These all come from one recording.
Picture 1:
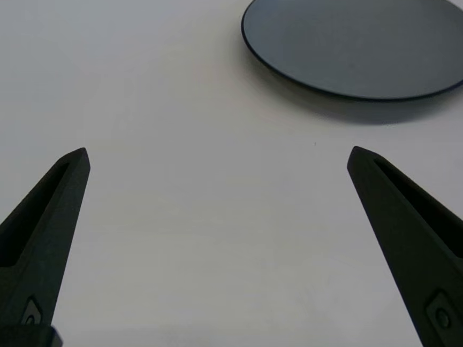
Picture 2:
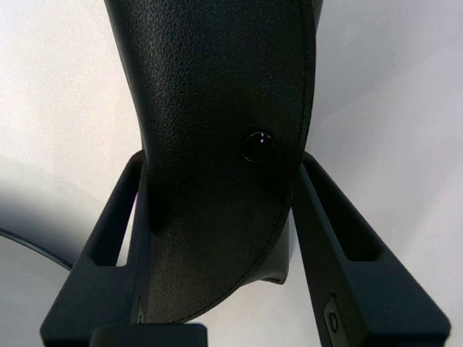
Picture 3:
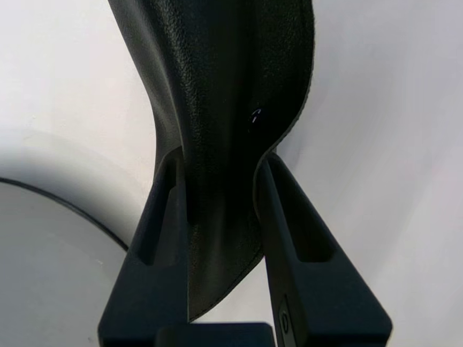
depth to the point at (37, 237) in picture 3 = 21.2 cm
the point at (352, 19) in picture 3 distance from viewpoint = 15.3 cm
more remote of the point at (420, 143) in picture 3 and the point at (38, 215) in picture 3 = the point at (38, 215) in picture 3
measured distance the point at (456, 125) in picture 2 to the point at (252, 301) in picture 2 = 12.2 cm
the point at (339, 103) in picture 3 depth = 16.7 cm
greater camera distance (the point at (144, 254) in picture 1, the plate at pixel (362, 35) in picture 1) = the plate at pixel (362, 35) in picture 1
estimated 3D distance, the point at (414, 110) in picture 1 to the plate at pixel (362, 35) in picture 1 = 10.9 cm
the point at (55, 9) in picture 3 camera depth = 16.3 cm
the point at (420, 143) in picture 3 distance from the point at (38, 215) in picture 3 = 21.2 cm
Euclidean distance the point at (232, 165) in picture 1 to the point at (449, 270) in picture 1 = 19.9 cm
